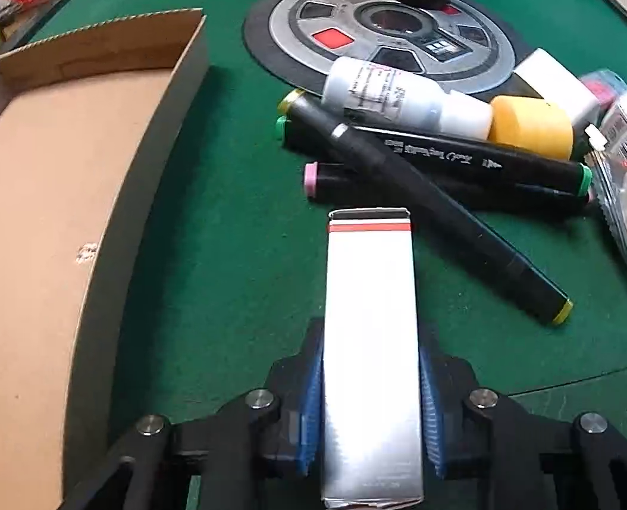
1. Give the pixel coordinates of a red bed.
I can't find the red bed in this picture.
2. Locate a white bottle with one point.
390,98
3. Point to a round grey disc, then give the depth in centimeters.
384,36, 21.4cm
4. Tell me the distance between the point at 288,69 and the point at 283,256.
about 12.0cm
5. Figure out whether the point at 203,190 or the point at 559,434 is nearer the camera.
the point at 559,434
